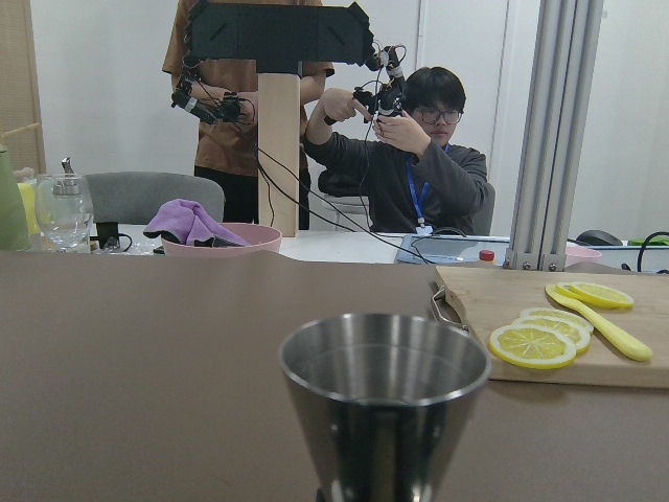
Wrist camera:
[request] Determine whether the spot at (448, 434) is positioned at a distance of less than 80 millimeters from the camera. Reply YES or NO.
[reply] NO
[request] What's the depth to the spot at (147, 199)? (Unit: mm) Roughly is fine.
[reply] 1359 millimeters
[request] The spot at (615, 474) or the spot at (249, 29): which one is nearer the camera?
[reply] The spot at (615, 474)
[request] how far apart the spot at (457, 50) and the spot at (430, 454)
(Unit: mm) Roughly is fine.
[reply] 2513 millimeters
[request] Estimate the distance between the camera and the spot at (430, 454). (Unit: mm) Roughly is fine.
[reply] 108 millimeters
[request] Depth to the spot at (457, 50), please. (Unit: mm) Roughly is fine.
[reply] 2334 millimeters
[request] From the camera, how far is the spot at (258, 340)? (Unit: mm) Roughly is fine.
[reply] 405 millimeters
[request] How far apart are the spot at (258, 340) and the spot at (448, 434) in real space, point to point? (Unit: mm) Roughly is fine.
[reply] 311 millimeters
